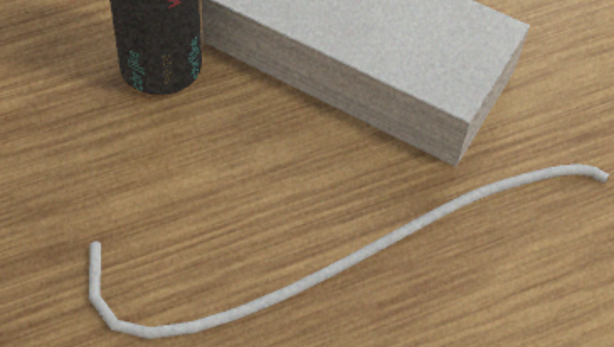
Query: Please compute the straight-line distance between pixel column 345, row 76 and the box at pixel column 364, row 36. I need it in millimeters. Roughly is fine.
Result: Around 28 millimetres, point to point.
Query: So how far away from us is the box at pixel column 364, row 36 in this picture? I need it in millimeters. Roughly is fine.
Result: Roughly 623 millimetres.
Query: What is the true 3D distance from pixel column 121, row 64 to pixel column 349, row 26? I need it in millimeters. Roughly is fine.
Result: It comes to 144 millimetres.
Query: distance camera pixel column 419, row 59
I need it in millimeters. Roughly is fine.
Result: About 615 millimetres from the camera.
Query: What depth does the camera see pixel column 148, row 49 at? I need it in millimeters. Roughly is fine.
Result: Its depth is about 604 millimetres.
